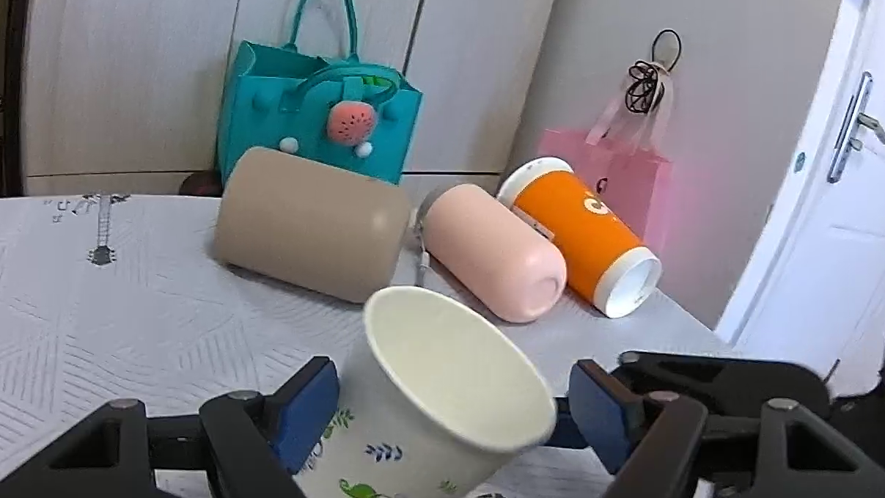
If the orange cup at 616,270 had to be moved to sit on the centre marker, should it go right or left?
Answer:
left
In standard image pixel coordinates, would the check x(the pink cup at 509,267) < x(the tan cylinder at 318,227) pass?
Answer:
no
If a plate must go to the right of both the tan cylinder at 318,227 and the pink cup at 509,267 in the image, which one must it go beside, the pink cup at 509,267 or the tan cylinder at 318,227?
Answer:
the pink cup
